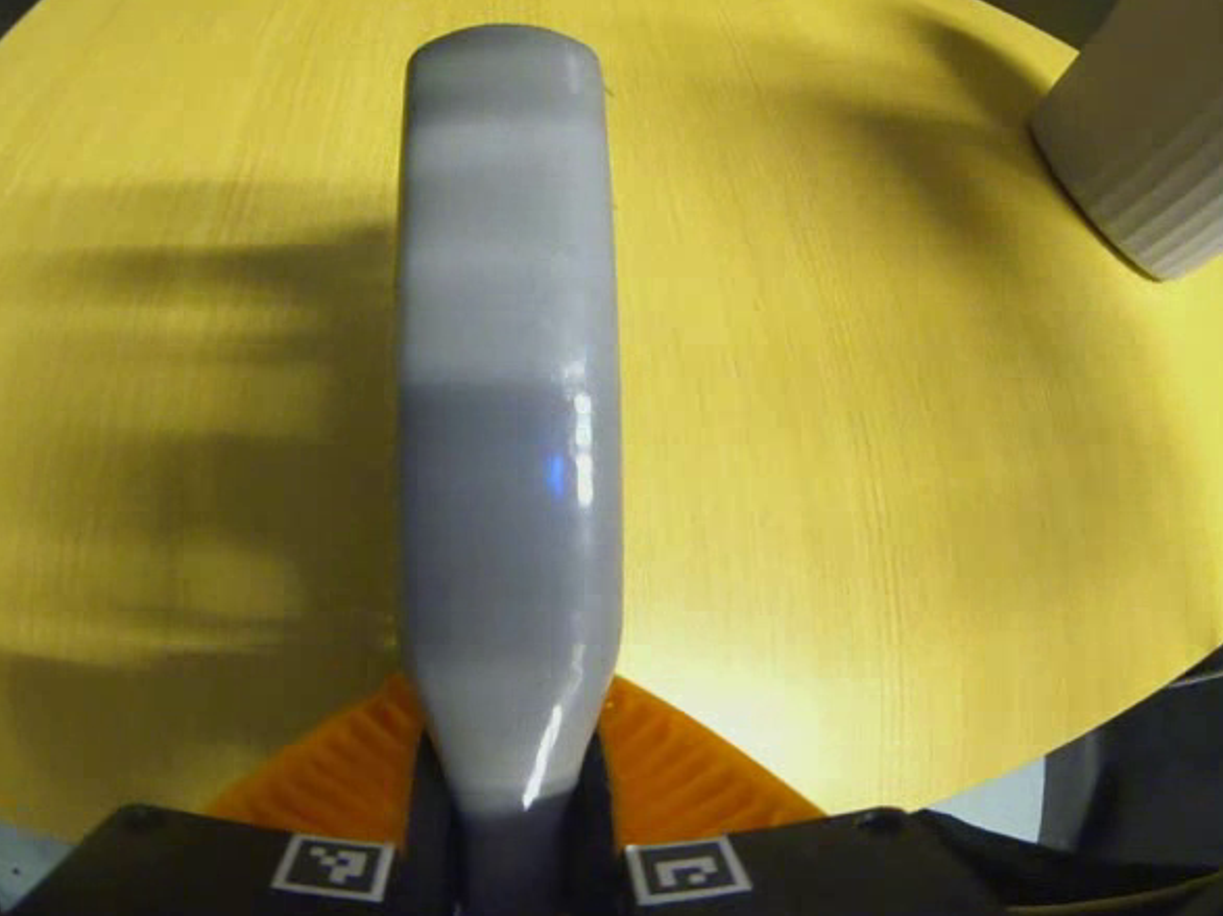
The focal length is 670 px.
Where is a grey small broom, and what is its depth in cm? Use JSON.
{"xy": [508, 382], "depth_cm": 9.1}
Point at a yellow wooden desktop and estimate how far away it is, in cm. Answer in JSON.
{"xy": [852, 445], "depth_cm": 18.2}
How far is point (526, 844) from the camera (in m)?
0.078
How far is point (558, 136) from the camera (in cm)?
9.7
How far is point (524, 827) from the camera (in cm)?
7.9
